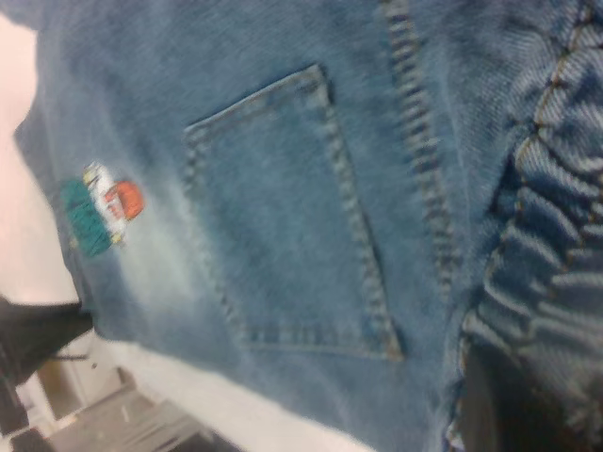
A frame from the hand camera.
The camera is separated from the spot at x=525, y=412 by 3.7 in.
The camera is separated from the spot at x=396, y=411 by 8.2 in.
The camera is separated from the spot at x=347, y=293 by 8.3 in.
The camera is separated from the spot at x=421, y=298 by 7.2 in.
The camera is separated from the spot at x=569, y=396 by 4.6 in.
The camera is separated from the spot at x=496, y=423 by 3.6 in.
